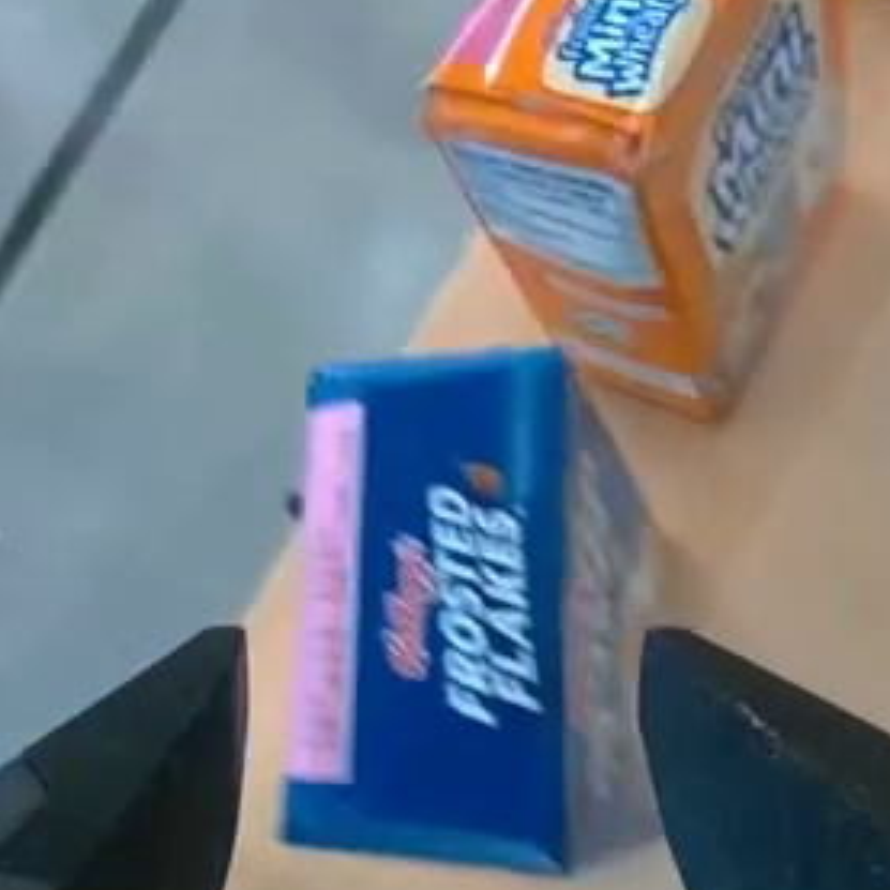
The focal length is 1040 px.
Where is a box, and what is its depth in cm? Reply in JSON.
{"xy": [480, 554], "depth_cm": 14.1}
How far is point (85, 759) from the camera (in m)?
0.074
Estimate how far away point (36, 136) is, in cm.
187.4
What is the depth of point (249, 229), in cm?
162.6
